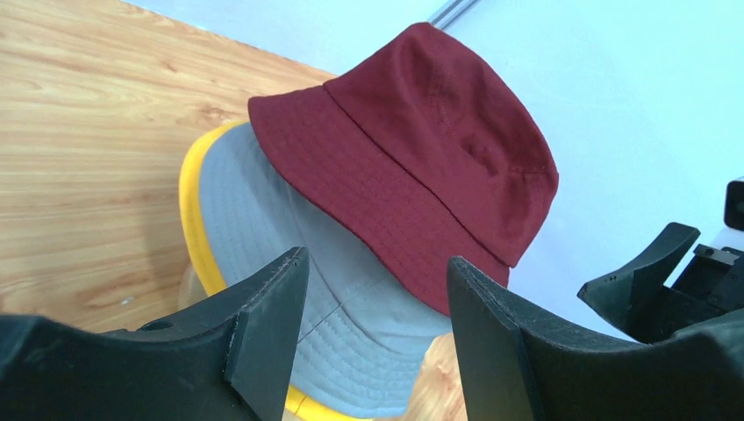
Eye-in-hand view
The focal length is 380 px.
State whether the gripper appears to the left or right of the brim near (326,158) in the photo.
right
Considering only straight-line distance, is the dark red hat near (406,145) more than 4 cm from the gripper's fingertips?
yes
